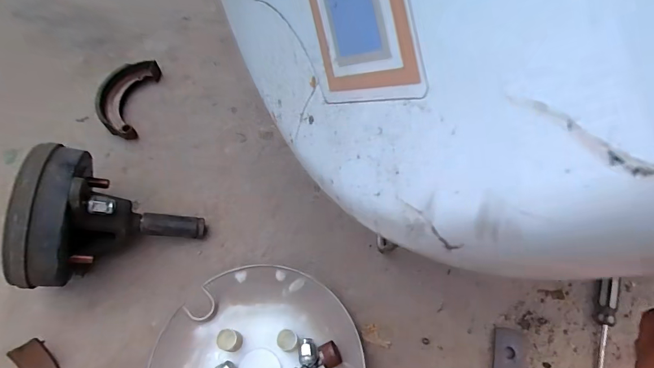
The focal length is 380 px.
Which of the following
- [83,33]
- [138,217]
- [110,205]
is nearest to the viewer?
[110,205]

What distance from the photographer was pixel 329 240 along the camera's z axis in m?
0.538

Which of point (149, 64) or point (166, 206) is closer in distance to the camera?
point (166, 206)

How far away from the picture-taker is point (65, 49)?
70.9 cm

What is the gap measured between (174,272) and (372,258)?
0.271 meters

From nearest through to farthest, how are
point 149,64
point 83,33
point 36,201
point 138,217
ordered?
point 36,201 → point 138,217 → point 149,64 → point 83,33

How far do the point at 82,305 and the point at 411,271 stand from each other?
17.19 inches

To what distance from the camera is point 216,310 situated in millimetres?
488

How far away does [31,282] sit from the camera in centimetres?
42.8

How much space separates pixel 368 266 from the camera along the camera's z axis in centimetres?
52.6

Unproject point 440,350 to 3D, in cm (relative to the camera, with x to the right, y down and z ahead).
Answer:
(14.4, 21.2, 48.9)

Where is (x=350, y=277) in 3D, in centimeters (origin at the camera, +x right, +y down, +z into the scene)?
(3.2, 12.7, 51.9)

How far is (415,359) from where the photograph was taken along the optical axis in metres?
0.482

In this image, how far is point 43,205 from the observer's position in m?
0.400

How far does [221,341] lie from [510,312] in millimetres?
372

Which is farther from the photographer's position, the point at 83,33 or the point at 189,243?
the point at 83,33

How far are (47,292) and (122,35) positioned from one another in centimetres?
48.6

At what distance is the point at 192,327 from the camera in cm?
48.2

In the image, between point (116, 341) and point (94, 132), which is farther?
point (94, 132)

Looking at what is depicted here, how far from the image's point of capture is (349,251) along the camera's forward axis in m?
0.533

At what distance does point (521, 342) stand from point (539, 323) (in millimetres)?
36

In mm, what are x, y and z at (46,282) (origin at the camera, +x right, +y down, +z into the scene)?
(-310, 109, 424)

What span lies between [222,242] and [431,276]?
0.296 m
